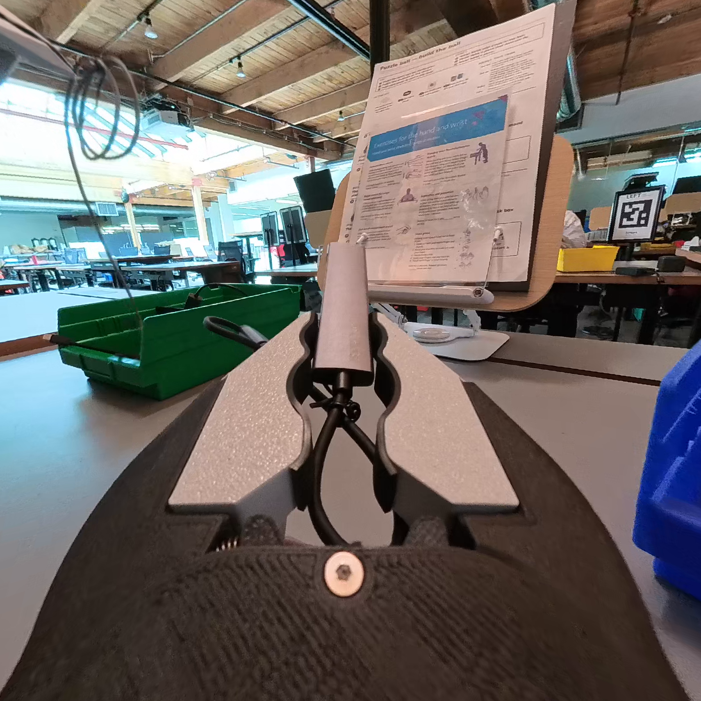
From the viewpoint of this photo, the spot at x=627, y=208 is 2.040 m away.
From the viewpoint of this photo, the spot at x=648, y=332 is 1.574 m away.
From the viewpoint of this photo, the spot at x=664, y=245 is 2.862 m away.
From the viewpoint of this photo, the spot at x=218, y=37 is 3.782 m away.
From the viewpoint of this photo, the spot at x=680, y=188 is 3.926 m away.
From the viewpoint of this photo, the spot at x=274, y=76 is 4.869 m away.
